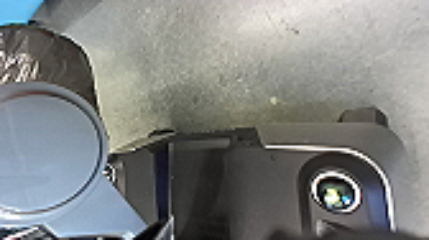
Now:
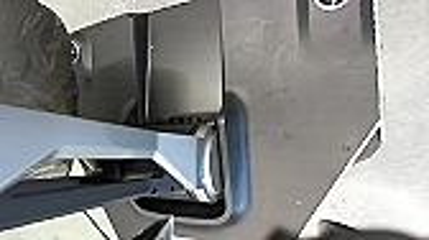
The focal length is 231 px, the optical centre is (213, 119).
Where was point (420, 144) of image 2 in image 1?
out of view
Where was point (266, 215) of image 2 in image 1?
out of view
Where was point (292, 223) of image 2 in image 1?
out of view
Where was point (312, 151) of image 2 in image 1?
out of view
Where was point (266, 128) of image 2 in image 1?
out of view
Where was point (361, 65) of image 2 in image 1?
out of view
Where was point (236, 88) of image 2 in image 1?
out of view
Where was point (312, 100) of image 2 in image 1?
out of view
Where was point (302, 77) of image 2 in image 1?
out of view
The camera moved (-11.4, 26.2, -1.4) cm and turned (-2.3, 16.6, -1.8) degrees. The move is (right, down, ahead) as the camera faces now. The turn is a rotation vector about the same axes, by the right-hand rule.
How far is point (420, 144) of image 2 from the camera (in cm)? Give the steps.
Same point in image 1: out of view, so can't triangulate
Estimated depth ≈ 54.1 cm
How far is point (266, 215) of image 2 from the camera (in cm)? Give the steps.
Same point in image 1: out of view, so can't triangulate
Estimated depth ≈ 36.2 cm
